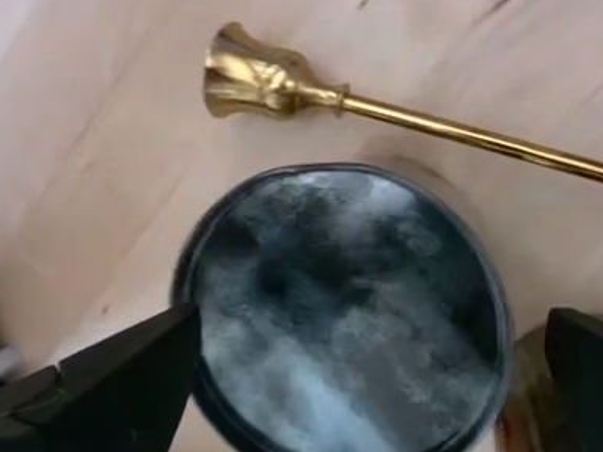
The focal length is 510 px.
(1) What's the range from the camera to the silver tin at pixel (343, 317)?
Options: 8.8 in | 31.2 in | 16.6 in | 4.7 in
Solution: 4.7 in
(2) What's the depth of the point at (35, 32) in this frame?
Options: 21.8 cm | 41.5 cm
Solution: 21.8 cm
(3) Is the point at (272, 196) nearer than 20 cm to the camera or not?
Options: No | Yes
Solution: Yes
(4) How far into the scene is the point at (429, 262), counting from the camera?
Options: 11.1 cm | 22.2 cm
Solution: 11.1 cm
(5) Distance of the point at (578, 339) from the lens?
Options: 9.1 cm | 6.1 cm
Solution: 9.1 cm
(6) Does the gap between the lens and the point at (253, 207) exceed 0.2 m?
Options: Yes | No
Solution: No
